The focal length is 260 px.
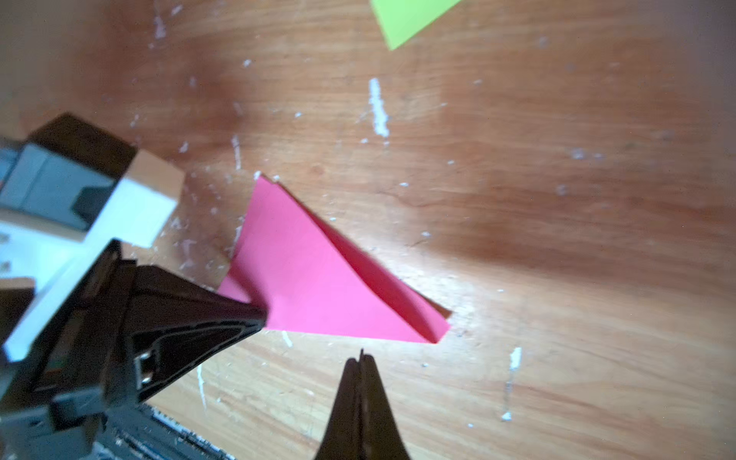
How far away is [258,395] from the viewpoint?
217 mm

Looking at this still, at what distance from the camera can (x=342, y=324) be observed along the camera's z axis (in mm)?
170

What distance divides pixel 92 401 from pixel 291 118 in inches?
6.12

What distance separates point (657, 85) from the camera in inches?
3.77

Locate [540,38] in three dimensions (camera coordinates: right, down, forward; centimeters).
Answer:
(7.4, -7.1, 10.6)

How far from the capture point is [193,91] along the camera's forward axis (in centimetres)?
18.2

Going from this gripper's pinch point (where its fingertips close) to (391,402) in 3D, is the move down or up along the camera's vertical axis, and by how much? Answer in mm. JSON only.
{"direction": "down", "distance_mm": 59}

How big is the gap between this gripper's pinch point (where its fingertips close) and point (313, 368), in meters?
0.11

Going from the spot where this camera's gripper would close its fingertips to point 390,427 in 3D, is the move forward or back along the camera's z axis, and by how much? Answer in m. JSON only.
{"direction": "back", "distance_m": 0.032}

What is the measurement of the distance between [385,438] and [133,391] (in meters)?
0.17

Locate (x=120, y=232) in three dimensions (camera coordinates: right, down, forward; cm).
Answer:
(-10.4, 0.3, 11.2)

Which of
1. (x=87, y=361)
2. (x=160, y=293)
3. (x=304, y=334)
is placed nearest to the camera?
(x=87, y=361)

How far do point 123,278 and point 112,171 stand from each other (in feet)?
0.25

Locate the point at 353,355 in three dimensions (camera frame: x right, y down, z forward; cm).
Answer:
(-0.5, 8.1, 17.2)

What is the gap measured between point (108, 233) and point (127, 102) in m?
0.16

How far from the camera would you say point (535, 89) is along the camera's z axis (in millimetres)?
110

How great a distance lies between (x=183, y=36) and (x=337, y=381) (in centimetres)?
24.7

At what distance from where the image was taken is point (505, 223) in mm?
123

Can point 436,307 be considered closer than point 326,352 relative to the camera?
Yes

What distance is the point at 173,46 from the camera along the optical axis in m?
0.18

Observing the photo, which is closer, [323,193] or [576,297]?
[576,297]

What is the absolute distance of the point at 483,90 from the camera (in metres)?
0.12

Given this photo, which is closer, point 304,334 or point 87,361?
point 87,361

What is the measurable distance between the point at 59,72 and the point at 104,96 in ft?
0.23

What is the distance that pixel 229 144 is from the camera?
0.586ft

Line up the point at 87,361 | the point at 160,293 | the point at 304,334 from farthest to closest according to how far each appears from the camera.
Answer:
1. the point at 304,334
2. the point at 160,293
3. the point at 87,361

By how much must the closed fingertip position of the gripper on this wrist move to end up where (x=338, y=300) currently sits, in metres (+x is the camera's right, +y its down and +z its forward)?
(-0.015, -0.005, 0.072)
